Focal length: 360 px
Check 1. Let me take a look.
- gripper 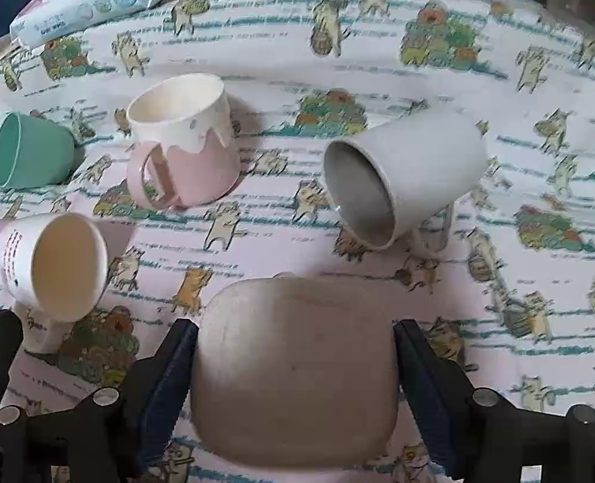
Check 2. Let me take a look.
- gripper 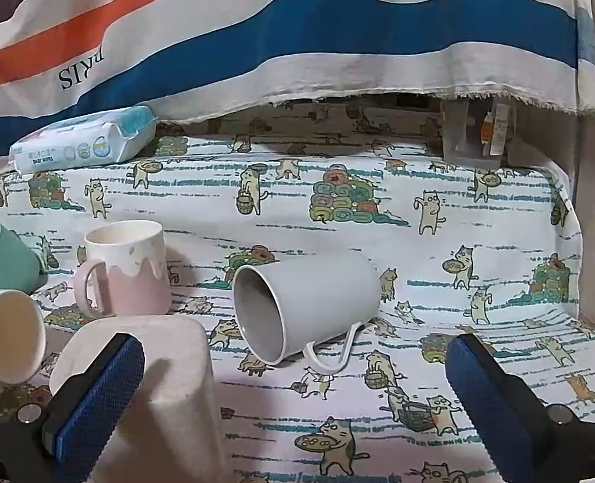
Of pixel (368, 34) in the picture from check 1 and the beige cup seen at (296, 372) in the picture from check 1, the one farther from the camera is pixel (368, 34) in the picture from check 1.
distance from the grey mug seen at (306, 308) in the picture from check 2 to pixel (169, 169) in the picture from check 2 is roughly 9 inches
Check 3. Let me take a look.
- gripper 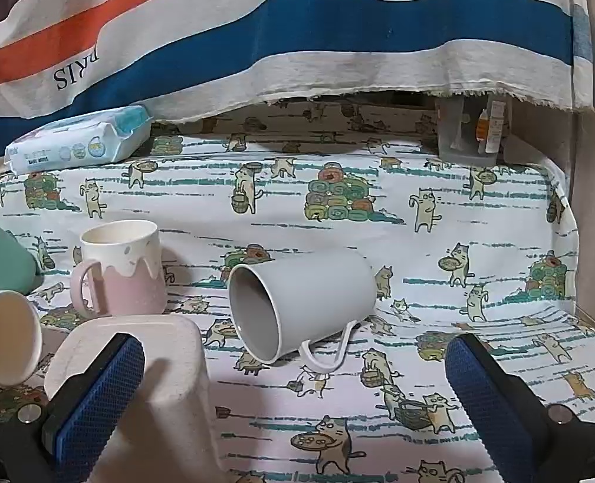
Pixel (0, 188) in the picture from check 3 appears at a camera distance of 16 inches.
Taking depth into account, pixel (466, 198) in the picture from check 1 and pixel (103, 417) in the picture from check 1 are 12 inches apart.
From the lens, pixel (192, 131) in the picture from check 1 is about 10 inches away.
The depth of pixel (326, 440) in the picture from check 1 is 3 inches.
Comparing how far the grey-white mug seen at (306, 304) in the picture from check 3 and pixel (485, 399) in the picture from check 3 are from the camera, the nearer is pixel (485, 399) in the picture from check 3.
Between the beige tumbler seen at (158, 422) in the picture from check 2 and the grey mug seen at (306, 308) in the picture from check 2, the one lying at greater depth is the grey mug.
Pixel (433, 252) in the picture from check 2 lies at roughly 16 inches from the camera.
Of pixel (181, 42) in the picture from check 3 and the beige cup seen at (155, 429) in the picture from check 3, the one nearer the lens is the beige cup seen at (155, 429) in the picture from check 3.
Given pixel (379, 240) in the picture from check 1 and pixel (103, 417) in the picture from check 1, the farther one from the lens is pixel (379, 240) in the picture from check 1.
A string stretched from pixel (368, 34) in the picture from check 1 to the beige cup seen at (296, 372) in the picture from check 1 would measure 11 inches.
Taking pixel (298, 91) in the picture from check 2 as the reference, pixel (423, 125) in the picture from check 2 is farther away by 7 inches.
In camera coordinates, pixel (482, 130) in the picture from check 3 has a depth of 14 inches.
